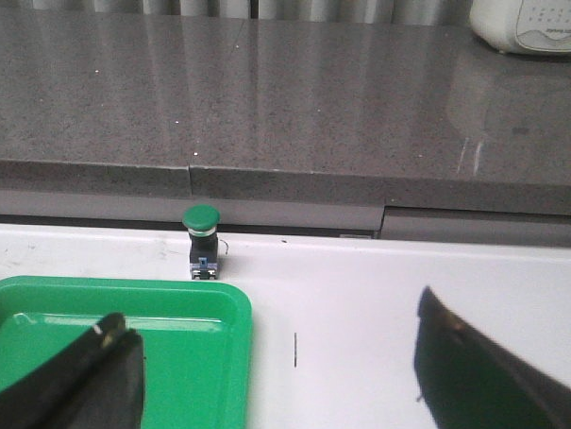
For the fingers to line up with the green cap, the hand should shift 73 mm left.
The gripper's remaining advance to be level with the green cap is 350 mm.
